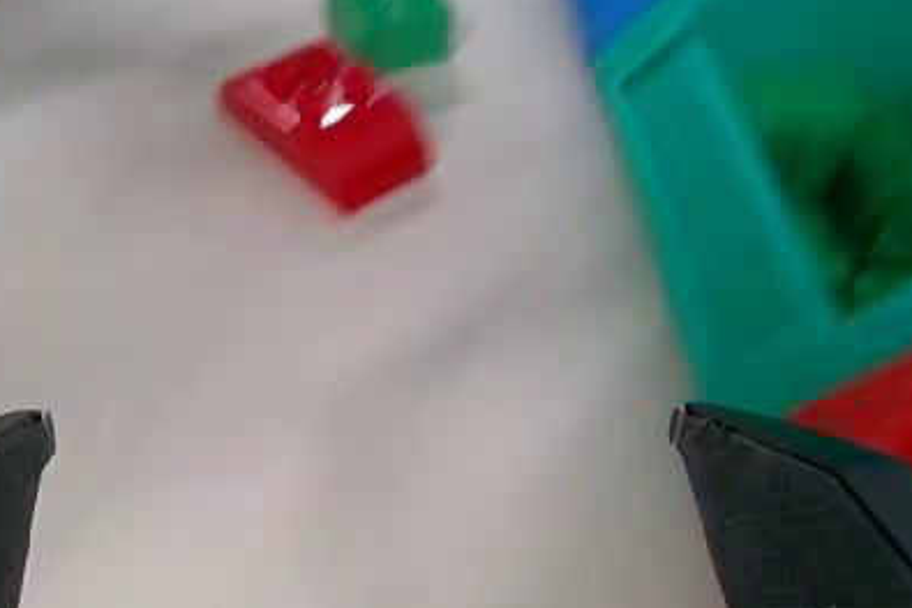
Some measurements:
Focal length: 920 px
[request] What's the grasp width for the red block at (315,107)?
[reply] 3.6 centimetres.
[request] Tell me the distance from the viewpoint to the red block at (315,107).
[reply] 25.7 centimetres.
